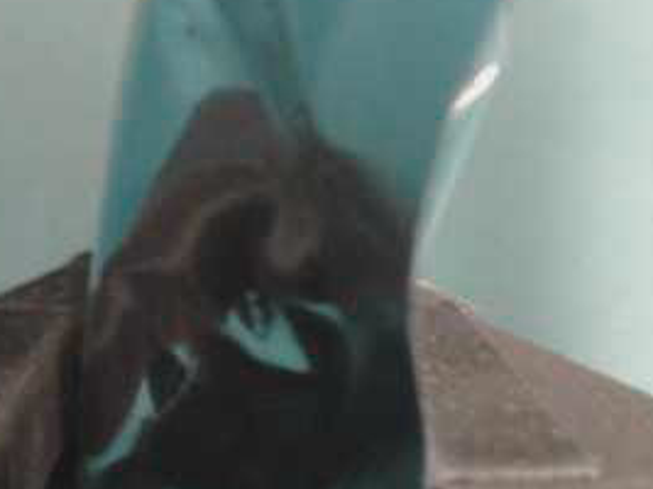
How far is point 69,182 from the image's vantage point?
0.615 feet

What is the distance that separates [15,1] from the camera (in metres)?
0.20

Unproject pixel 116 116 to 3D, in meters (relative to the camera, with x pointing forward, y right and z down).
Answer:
(0.187, -0.025, -0.016)

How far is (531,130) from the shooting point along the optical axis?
0.676ft

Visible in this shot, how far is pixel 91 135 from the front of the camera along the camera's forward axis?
191 mm

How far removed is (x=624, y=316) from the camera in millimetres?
195

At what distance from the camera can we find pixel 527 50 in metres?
0.21

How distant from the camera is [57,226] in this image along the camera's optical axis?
184 mm

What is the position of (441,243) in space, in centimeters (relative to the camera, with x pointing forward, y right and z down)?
(19.6, 1.4, 0.0)

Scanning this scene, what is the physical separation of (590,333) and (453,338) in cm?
7.9

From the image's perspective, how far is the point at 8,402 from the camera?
104 mm

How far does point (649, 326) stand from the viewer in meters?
0.20

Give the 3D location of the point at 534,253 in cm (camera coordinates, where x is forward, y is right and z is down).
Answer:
(19.7, 2.6, 0.1)

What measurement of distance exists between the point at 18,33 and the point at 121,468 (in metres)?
0.08
